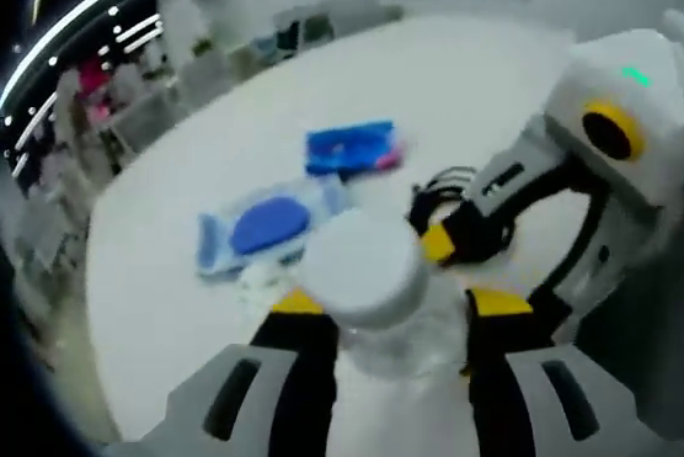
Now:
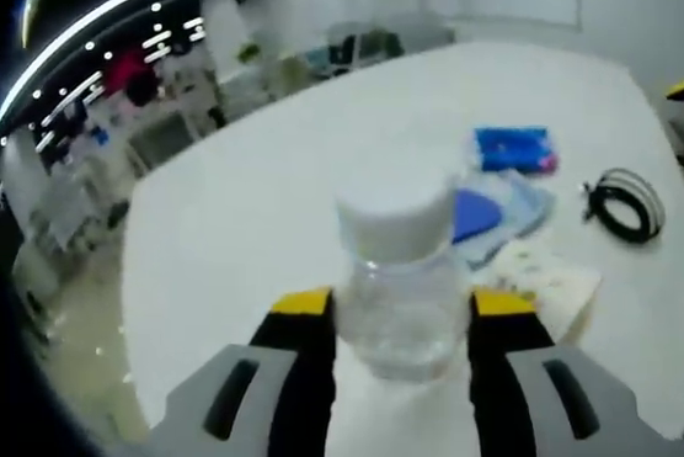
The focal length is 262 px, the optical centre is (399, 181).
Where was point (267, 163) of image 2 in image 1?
[178, 174]
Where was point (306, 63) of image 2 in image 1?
[257, 51]
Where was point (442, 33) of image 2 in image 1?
[384, 13]
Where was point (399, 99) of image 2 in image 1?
[297, 94]
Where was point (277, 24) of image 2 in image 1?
[233, 12]
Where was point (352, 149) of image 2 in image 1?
[234, 156]
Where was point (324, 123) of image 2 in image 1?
[227, 129]
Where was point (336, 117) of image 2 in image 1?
[238, 121]
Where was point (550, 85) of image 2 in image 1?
[463, 61]
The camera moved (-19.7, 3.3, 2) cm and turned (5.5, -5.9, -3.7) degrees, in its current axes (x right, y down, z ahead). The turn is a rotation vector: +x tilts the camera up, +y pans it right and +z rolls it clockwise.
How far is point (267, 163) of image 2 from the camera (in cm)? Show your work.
Match in image 1: (178, 174)
Lens distortion: too large to triangulate
Depth by eye ≈ 47.0 cm
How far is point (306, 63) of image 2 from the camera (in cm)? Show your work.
Match in image 1: (257, 51)
Lens distortion: too large to triangulate
Depth by eye ≈ 258.1 cm
